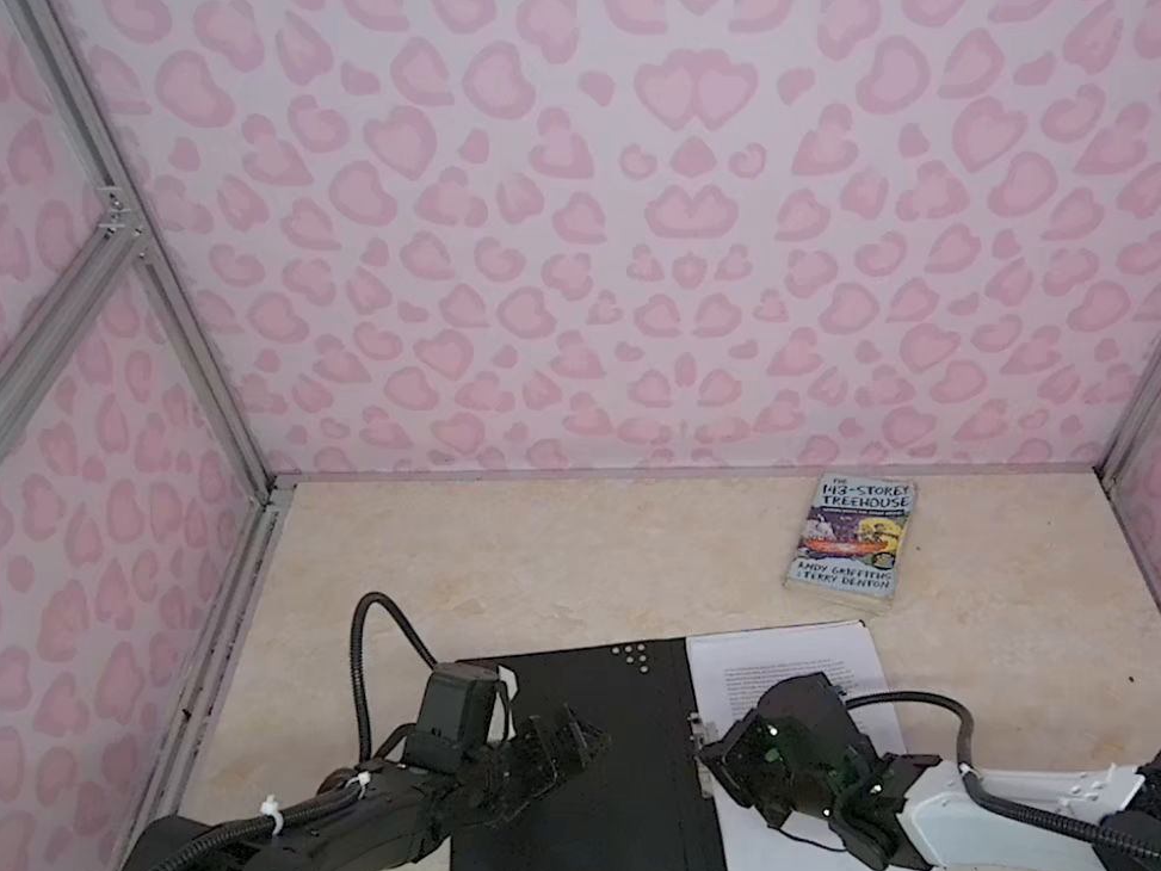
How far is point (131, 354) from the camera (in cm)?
98.5
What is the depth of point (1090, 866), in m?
0.528
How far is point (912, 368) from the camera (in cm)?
114.5
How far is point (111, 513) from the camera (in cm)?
95.2
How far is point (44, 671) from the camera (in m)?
0.847
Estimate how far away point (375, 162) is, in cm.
94.0
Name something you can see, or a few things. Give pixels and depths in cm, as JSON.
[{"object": "colourful treehouse book", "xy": [852, 548], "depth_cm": 112.1}]
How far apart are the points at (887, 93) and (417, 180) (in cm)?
49.3
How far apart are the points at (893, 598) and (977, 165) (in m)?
0.486
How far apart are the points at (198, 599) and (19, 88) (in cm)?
58.4
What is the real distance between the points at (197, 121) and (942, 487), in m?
0.980
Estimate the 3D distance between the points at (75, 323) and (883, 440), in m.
0.959
